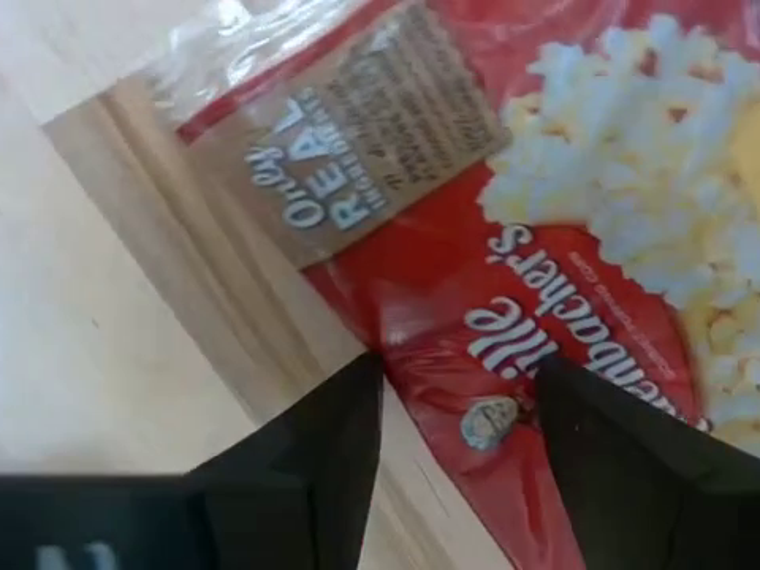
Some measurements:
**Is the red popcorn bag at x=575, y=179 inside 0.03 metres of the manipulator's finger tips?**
No

